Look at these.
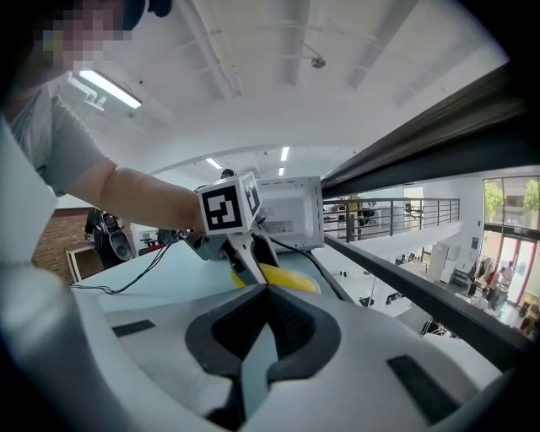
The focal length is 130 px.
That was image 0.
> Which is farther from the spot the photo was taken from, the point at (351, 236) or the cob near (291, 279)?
The point at (351, 236).
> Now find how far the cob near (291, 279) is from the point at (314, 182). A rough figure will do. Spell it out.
Twenty-nine centimetres.
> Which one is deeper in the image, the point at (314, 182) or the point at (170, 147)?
The point at (170, 147).
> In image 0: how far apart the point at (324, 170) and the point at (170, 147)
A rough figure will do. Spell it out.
Five hundred nineteen centimetres.
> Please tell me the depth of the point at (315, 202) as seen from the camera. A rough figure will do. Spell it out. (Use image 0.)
Thirty-seven centimetres.
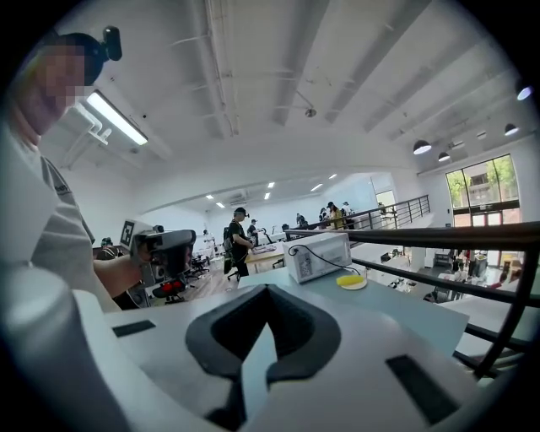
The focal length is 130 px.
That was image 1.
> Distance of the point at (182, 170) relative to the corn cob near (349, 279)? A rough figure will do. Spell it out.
Three hundred twenty centimetres.
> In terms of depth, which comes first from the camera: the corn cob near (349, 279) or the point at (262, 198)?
The corn cob near (349, 279).
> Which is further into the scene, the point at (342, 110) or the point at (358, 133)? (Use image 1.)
The point at (358, 133).
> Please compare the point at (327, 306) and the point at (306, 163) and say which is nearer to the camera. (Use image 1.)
The point at (327, 306).
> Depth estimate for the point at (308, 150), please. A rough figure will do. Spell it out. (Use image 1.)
Two hundred sixty-nine centimetres.
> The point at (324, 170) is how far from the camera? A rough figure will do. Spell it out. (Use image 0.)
Four hundred eighty-five centimetres.
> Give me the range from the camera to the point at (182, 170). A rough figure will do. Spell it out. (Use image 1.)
Two hundred thirty-three centimetres.
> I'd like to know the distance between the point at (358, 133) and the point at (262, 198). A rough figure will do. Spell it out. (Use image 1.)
Three hundred ninety-nine centimetres.
